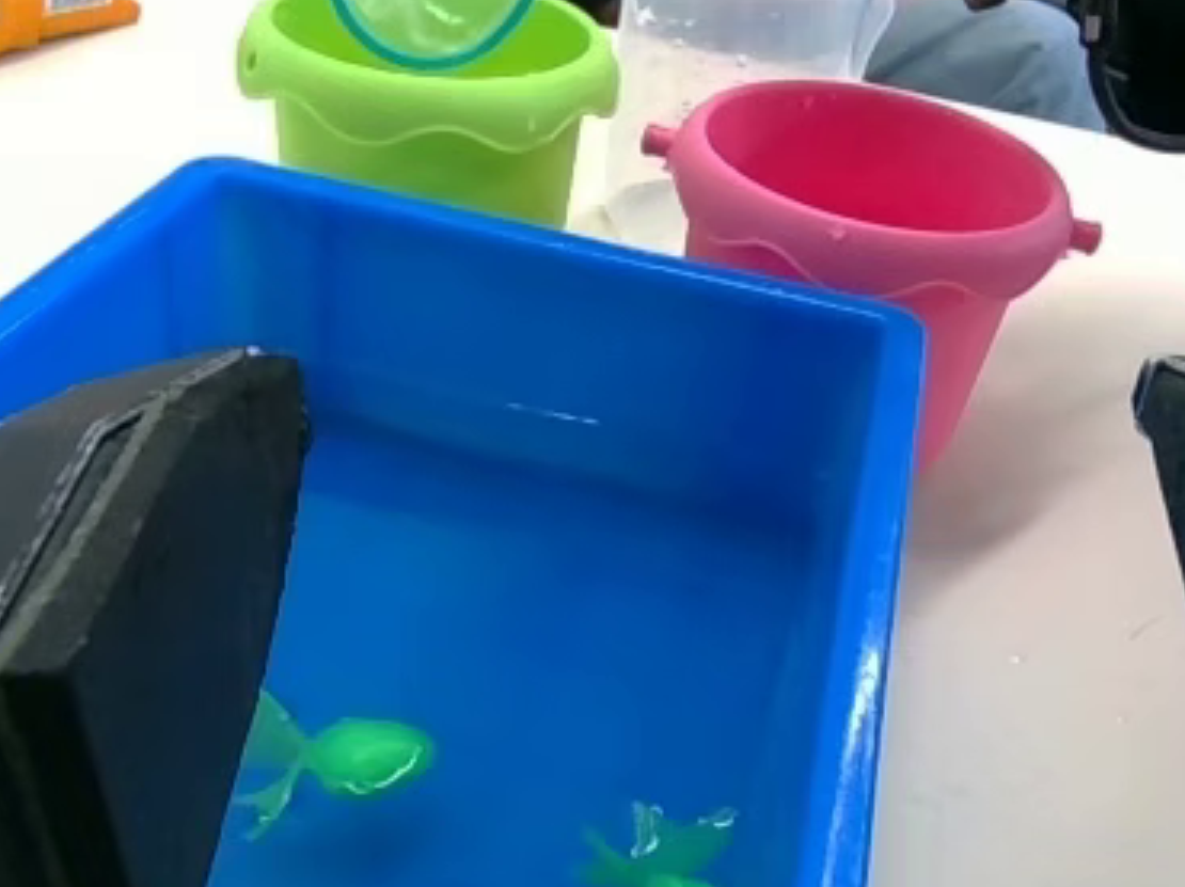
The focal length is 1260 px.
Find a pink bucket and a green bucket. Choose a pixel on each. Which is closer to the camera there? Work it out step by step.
Pink bucket: pixel (843, 187), depth ≈ 40.2 cm
Green bucket: pixel (482, 139), depth ≈ 34.9 cm
Compare the depths: 34.9 < 40.2
Closer to the camera: green bucket
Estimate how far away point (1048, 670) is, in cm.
32.0
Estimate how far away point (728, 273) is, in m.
0.30
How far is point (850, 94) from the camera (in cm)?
39.0
